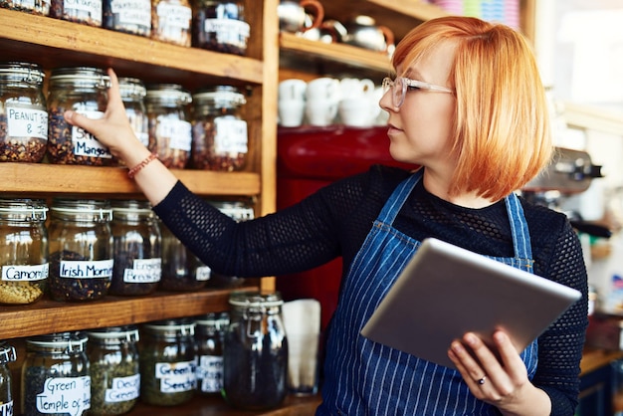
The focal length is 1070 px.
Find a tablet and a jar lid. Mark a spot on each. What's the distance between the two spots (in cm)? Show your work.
Tablet: pixel (463, 304), depth ≈ 135.1 cm
Jar lid: pixel (61, 340), depth ≈ 162.7 cm
Difference in the image plane ≈ 58.0 cm
Depth difference = 162.7 − 135.1 = 27.6 cm
Distance = √(difference in the image plane² + depth difference²) = √(58.0² + 27.6²) = 64.2 cm
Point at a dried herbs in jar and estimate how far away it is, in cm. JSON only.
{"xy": [80, 249], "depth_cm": 165.0}
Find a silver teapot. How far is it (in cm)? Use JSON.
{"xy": [368, 34], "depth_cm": 224.8}
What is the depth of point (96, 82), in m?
1.665
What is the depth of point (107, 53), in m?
1.651
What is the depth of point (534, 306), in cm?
133.0
